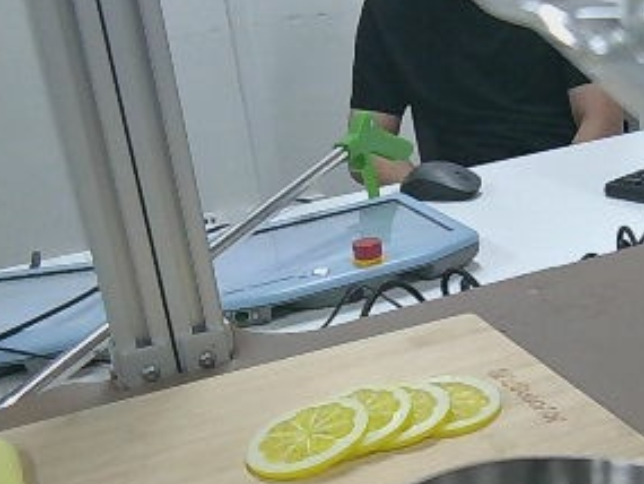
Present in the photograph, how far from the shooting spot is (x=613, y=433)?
45.8 cm

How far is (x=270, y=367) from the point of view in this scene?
23.17 inches

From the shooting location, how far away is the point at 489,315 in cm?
66.0

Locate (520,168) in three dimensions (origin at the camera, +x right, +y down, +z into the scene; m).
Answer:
(0.270, -0.101, 1.426)

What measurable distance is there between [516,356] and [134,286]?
21.6 cm

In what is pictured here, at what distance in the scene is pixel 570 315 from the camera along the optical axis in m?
0.641

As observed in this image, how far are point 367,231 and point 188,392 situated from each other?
1.870ft

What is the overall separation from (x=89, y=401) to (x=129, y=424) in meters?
0.068

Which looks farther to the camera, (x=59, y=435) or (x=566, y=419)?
(x=59, y=435)

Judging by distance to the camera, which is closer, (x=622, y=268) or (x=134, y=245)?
(x=134, y=245)

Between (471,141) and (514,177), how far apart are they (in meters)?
0.504

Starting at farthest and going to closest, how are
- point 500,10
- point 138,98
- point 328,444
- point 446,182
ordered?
point 446,182, point 138,98, point 328,444, point 500,10

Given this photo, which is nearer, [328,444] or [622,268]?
[328,444]

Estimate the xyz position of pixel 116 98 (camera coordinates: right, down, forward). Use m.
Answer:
(-0.105, -0.074, 0.579)

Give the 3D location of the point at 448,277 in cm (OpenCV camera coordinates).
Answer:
(12.3, 3.4, 102.8)

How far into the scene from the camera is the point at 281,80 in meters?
2.650

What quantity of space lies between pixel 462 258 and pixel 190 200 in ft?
1.626

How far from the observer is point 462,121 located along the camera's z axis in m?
1.869

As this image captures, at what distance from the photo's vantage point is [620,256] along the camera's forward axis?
73.1 cm

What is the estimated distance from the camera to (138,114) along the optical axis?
1.918 feet

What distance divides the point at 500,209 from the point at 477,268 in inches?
8.12

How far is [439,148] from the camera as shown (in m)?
1.920

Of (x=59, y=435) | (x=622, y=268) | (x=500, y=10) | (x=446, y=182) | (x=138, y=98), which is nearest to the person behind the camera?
(x=500, y=10)
